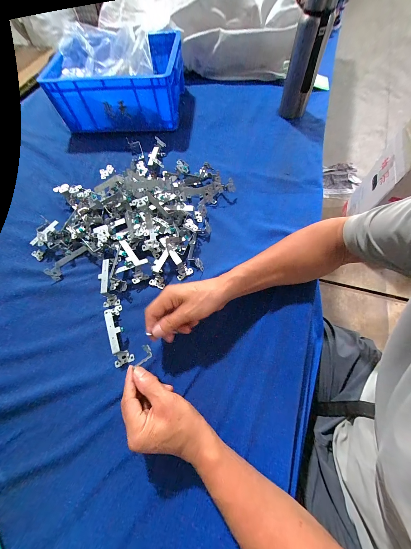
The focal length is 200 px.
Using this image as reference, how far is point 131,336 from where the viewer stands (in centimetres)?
36.2

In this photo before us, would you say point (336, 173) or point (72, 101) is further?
point (336, 173)

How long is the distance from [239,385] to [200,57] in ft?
2.861

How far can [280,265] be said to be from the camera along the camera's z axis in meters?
0.330

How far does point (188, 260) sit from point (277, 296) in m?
0.185

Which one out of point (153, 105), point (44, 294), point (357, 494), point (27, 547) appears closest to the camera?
point (27, 547)

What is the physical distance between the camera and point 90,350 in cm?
35.2

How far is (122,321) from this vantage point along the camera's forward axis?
37.2 cm

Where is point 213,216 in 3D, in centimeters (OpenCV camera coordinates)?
(1.7, -13.0, 44.7)

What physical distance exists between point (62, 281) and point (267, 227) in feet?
1.444

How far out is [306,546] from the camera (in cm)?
20.9

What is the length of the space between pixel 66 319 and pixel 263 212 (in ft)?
1.504

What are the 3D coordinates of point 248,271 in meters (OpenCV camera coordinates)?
(0.068, -0.004, 0.321)

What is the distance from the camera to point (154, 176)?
1.661 feet

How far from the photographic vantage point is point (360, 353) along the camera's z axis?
38.9 cm

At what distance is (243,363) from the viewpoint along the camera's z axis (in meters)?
0.346

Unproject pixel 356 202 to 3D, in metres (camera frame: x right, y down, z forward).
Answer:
(0.722, -0.344, 0.954)

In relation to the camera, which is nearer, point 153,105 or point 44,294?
point 44,294

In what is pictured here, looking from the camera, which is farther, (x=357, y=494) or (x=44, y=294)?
(x=44, y=294)

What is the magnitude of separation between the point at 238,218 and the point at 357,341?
358 mm

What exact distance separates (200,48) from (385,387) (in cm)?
89.5

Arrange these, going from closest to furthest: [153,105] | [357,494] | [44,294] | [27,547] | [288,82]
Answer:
[27,547] < [357,494] < [44,294] < [153,105] < [288,82]

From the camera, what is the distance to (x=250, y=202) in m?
0.460
